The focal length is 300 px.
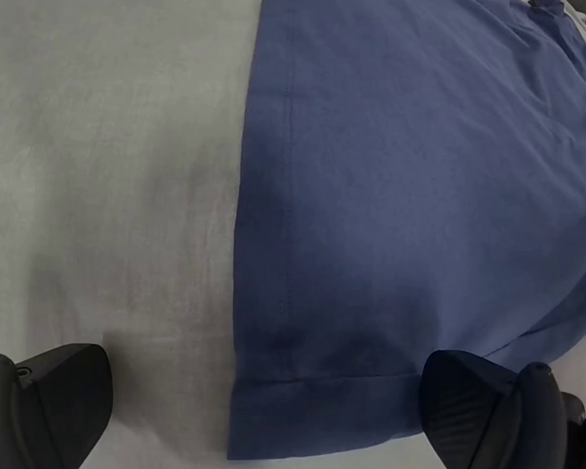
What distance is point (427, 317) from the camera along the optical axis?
0.341 feet

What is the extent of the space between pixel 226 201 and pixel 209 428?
0.270ft

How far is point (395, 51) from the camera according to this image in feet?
0.509

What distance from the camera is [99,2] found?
125mm

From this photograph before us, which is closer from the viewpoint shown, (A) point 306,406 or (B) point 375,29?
(A) point 306,406

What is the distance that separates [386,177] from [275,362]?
8.7 centimetres

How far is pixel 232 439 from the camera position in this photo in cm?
9.0

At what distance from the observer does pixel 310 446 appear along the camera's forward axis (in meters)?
0.093

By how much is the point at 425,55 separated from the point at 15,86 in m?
0.243

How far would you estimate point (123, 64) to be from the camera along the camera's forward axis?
0.378 ft

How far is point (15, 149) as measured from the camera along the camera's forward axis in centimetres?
9.1

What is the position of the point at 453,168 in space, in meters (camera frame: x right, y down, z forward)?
(0.081, -0.032, 0.136)

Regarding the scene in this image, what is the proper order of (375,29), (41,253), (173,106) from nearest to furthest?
(41,253) < (173,106) < (375,29)

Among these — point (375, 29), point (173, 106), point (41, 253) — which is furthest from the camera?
point (375, 29)

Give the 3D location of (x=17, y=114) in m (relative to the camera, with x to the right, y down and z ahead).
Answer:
(-0.130, -0.055, 0.095)

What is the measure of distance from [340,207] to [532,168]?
0.146 meters

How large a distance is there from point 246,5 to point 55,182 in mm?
145

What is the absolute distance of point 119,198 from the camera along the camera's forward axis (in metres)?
0.098

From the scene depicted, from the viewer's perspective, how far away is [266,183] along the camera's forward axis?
0.114m

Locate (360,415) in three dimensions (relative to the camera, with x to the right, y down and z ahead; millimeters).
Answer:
(26, 67, 98)

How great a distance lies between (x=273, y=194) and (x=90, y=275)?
0.074 m

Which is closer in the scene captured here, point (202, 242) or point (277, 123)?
point (202, 242)
